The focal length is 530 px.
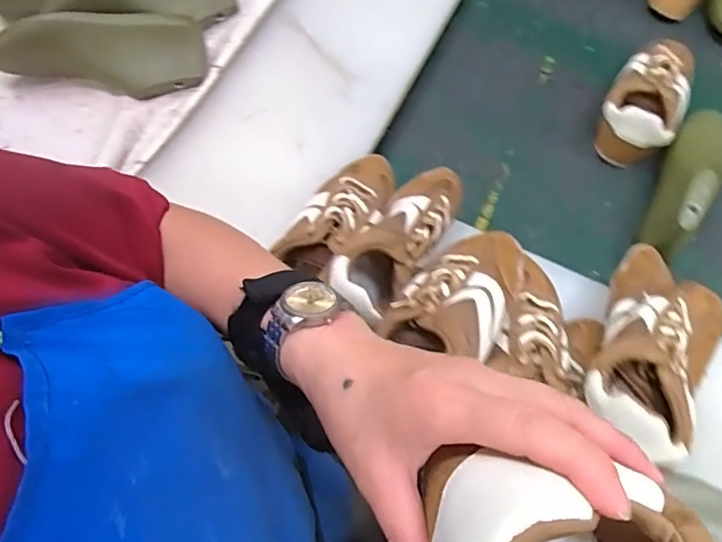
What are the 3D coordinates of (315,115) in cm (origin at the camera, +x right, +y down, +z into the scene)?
(-5.9, -20.2, 69.1)

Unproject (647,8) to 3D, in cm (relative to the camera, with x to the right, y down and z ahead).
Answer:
(48.4, -44.3, 89.9)

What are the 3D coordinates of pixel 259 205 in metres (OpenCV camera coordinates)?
(-0.133, -0.085, 0.698)

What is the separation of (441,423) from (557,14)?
88.9 centimetres

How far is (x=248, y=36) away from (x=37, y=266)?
60.5cm

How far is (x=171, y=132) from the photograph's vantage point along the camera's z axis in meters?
0.679

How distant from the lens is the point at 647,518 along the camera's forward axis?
19.1 cm

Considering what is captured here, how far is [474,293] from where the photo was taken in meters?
0.480

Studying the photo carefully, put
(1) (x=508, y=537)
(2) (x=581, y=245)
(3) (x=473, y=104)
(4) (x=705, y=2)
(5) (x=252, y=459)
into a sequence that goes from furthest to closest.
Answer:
(4) (x=705, y=2) > (3) (x=473, y=104) > (2) (x=581, y=245) > (5) (x=252, y=459) > (1) (x=508, y=537)

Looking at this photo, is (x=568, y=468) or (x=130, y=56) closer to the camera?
(x=568, y=468)

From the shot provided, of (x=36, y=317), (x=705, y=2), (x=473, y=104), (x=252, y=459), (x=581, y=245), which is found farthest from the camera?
(x=705, y=2)

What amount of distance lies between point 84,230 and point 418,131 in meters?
0.572

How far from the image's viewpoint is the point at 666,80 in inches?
29.69

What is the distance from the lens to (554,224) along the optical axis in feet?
2.374

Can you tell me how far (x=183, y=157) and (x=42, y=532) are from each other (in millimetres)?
575

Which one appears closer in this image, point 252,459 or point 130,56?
point 252,459

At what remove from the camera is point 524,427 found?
183mm

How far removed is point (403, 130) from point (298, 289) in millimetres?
536

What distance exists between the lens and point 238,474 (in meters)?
0.247

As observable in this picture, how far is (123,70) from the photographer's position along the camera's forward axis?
2.224 ft

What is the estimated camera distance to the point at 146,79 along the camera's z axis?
689mm

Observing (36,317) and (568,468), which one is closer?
(568,468)

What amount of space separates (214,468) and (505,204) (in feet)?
1.965
